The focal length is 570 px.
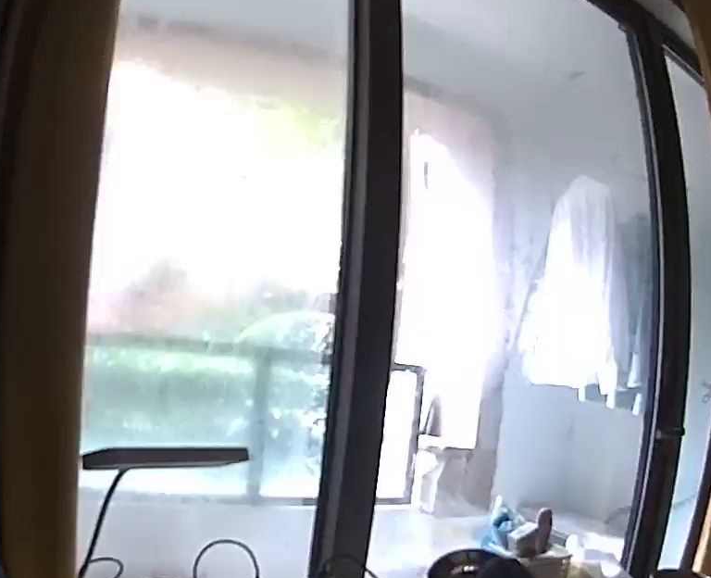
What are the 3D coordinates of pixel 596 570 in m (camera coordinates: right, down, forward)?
(0.380, 0.385, 0.713)

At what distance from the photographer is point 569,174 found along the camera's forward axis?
1151 mm

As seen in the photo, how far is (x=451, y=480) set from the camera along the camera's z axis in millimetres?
949

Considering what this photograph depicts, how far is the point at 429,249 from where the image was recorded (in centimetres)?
93.7

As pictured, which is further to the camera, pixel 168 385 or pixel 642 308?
pixel 642 308

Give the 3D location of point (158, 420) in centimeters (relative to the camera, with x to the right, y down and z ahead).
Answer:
(-26.7, 17.7, 72.1)

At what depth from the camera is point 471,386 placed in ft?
3.192

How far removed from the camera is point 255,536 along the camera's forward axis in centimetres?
77.7

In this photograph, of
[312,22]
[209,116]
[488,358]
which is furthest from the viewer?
[488,358]

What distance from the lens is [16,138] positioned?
1.709ft

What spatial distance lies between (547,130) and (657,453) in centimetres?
76.9

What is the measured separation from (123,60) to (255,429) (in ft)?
1.913

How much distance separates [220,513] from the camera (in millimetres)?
754

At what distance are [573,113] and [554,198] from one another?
24.2cm

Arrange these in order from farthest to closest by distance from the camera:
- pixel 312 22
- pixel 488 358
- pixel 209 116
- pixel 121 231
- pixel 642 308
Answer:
pixel 642 308, pixel 488 358, pixel 312 22, pixel 209 116, pixel 121 231

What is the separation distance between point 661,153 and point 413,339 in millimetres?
924

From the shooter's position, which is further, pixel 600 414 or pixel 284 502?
pixel 600 414

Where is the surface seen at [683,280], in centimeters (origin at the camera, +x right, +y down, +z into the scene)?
(83.7, -6.4, 126.5)

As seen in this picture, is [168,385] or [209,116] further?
[209,116]

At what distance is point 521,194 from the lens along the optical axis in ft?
3.490

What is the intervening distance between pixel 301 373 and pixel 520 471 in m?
0.513

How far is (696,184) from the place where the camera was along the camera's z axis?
1413mm

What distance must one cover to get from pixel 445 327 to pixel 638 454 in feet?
2.350
